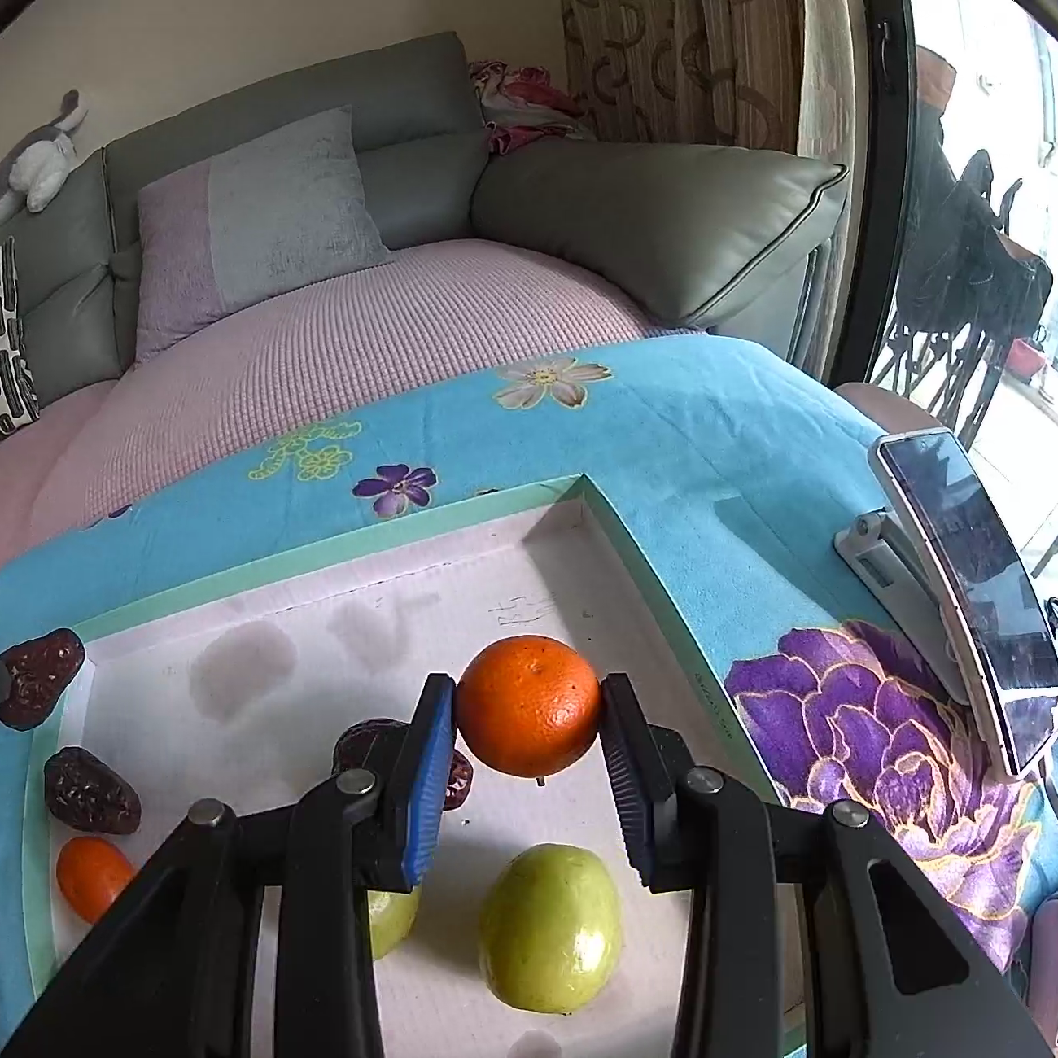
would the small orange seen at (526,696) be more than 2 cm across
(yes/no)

yes

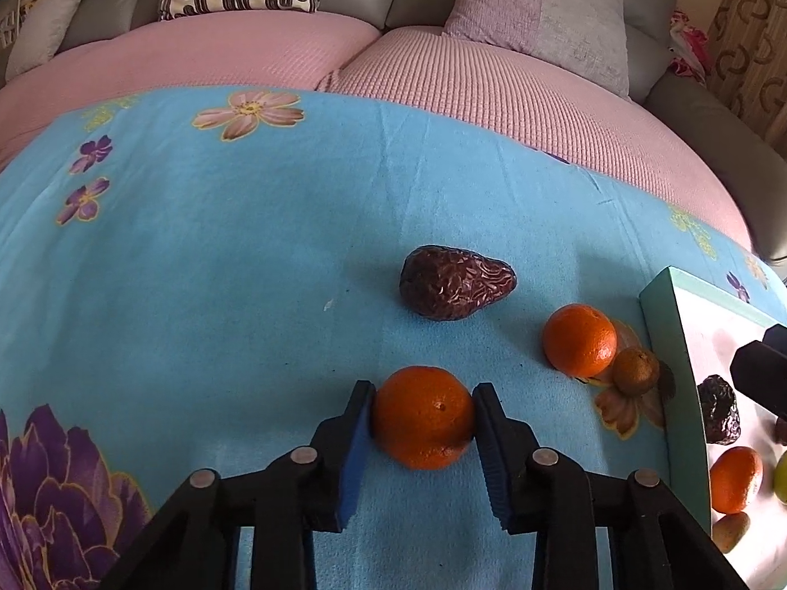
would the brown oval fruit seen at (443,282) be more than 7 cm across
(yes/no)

no

